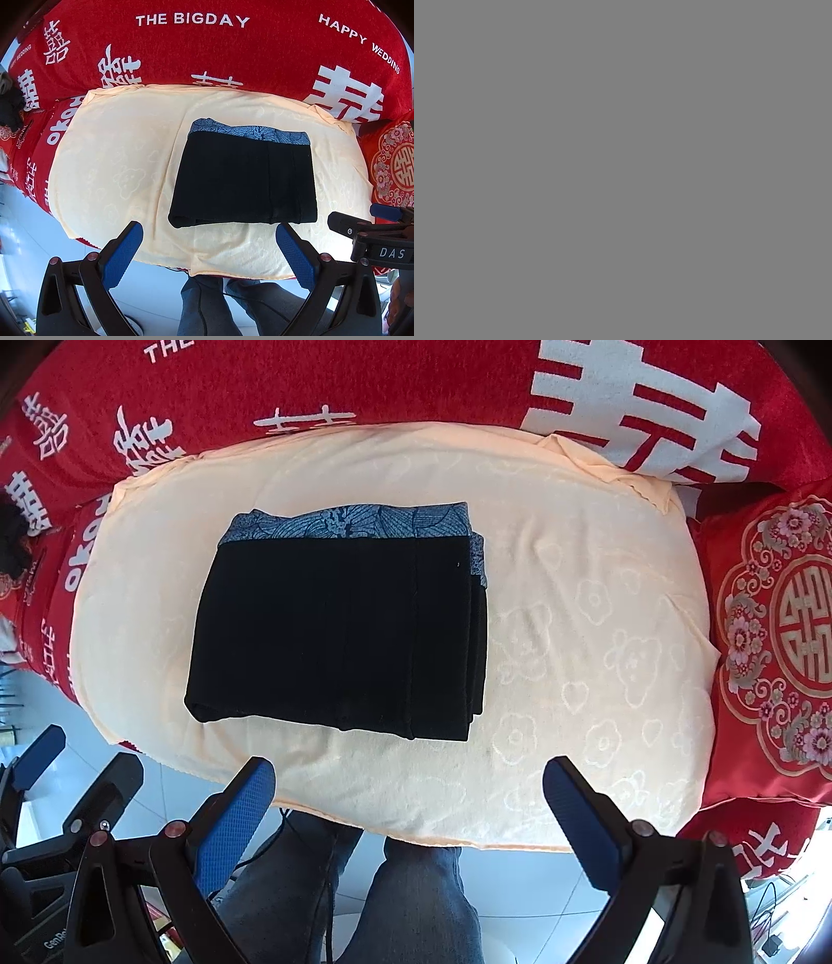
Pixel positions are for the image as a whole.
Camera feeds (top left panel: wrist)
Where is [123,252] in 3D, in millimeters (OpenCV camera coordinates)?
(-51, 47, 77)

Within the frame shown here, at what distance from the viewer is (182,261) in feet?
0.99

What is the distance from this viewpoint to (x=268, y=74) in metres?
0.35

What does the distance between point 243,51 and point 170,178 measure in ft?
1.22

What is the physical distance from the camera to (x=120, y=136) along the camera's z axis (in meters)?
0.40

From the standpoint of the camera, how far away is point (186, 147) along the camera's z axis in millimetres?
291

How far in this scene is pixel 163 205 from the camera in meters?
0.34

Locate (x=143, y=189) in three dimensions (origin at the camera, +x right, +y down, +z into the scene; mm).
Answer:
(-150, 36, 350)

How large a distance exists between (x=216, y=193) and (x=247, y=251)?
0.15 m

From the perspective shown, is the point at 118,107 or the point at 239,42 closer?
the point at 239,42

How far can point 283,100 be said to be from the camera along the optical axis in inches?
16.49

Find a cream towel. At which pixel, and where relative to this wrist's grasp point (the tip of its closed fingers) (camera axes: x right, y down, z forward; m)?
(117, 168), offset (-0.235, -0.049, 0.233)

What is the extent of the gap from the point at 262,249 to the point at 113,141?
471mm

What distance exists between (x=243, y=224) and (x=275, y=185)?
105 millimetres

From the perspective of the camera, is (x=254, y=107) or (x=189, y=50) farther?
(x=254, y=107)

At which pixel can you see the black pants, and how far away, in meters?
(243, 181), 0.270 meters

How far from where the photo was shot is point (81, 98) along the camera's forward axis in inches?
18.55

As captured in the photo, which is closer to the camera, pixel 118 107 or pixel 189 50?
pixel 189 50

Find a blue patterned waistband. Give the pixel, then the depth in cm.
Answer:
(248, 133), 30.4 cm

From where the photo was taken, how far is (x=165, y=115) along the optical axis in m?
0.42
